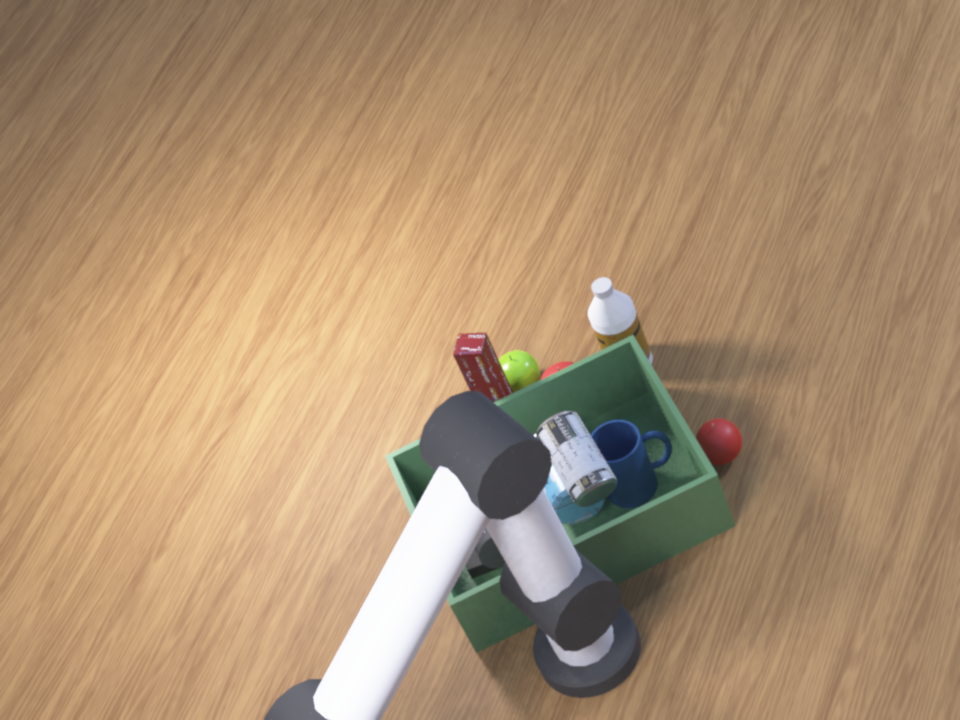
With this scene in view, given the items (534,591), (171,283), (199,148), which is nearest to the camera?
(534,591)

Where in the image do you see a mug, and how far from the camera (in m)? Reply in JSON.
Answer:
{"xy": [630, 461], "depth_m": 2.719}

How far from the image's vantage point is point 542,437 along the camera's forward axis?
2705 mm

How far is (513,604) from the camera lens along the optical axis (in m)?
2.669

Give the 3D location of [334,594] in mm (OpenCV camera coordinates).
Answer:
(-212, 341, 2855)

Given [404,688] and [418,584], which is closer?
[418,584]

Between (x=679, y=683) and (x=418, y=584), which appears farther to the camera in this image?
(x=679, y=683)

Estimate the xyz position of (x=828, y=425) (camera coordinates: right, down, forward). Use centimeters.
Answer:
(49.5, 9.3, 278.4)

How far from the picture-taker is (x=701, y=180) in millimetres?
3182

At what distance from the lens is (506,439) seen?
89.07 inches

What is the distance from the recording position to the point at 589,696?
2604 millimetres

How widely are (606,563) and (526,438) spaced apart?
18.38 inches

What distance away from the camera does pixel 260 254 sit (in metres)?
3.391

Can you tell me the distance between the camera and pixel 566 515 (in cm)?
277.0

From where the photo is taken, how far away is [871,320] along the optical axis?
2.885 meters

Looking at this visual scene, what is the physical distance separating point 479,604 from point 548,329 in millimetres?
578

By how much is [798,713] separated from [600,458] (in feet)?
1.433

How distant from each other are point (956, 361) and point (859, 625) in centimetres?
45.3
